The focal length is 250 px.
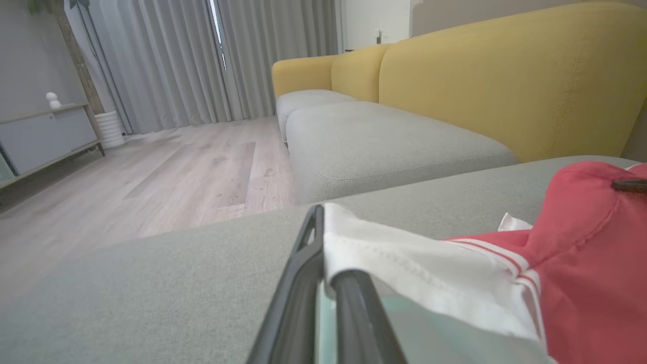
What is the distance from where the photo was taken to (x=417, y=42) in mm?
1121

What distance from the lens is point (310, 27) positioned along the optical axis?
3.10 metres

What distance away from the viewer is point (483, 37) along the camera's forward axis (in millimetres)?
748

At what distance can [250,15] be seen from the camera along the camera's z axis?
293.6 centimetres

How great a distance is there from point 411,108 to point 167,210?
1.30 m

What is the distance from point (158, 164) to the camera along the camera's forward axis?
1916mm

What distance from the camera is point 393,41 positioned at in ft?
6.01

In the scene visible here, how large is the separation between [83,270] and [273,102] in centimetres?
338.2

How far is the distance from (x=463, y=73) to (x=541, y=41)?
0.857 feet

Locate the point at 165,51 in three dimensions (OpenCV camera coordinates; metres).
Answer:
(-1.935, -1.717, 2.934)

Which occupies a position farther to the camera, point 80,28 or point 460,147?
point 80,28

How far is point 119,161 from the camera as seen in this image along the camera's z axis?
6.789 ft

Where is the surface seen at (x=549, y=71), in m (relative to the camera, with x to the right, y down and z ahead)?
(0.545, -0.291, 0.566)

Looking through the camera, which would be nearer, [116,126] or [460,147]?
[460,147]

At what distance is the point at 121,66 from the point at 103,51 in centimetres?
23.6

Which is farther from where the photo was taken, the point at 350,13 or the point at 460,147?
the point at 350,13

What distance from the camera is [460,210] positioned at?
0.32 meters
